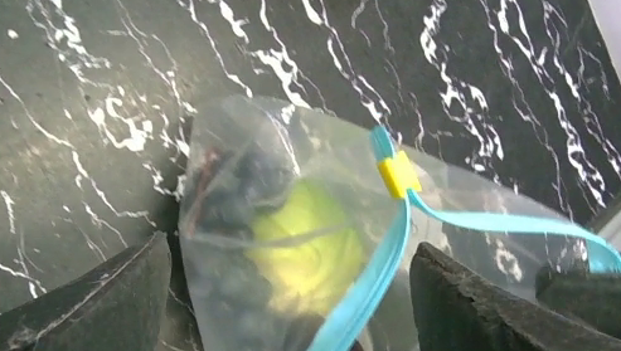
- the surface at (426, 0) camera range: 51.4 centimeters.
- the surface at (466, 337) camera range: 10.0 centimeters.
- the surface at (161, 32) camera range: 39.2 centimeters.
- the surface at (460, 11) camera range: 53.5 centimeters.
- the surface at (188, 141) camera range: 39.8 centimeters.
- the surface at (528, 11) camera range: 58.1 centimeters.
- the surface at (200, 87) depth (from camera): 40.4 centimeters.
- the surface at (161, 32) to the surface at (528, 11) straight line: 39.3 centimeters.
